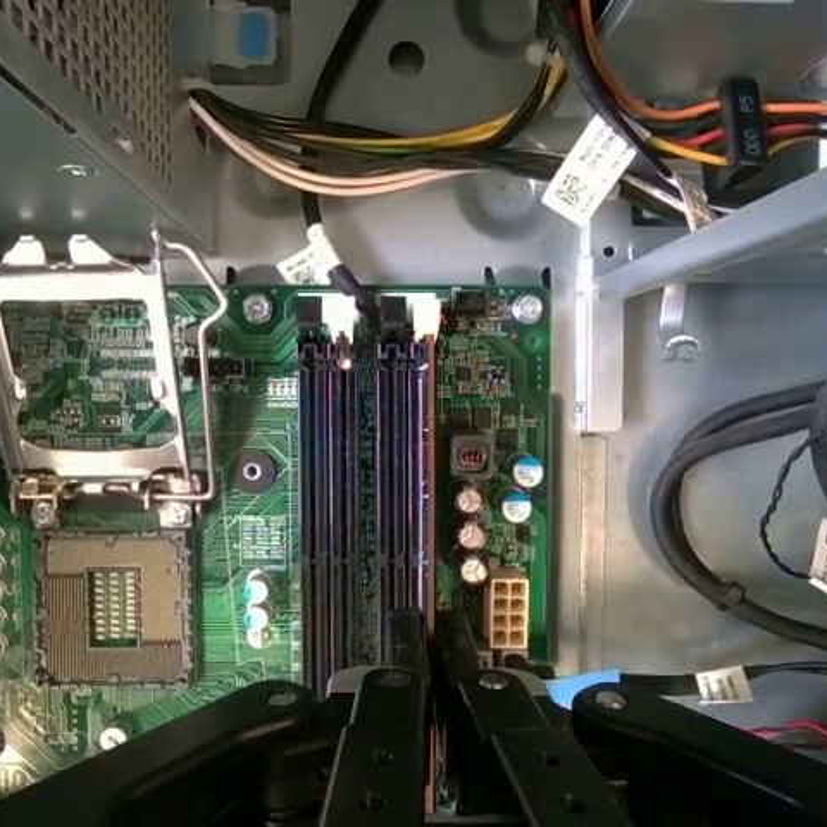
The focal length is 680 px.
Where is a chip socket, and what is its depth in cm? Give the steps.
Position in the image: (111, 590)
Endpoints: (38, 610), (188, 607)
Size in pixels = sqrt((188 - 38)^2 + (610 - 607)^2) = 150 px
True size ≈ 4.0 cm
Distance from the camera = focal length * true size / size in pixels = 680 * 4.0 / 150 = 18.1 cm
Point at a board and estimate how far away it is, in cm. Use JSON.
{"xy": [80, 354], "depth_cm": 18.1}
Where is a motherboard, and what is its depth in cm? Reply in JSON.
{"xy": [14, 636], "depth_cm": 18.4}
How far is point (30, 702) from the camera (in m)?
0.18
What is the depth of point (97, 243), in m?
0.16
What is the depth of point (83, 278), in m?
0.16
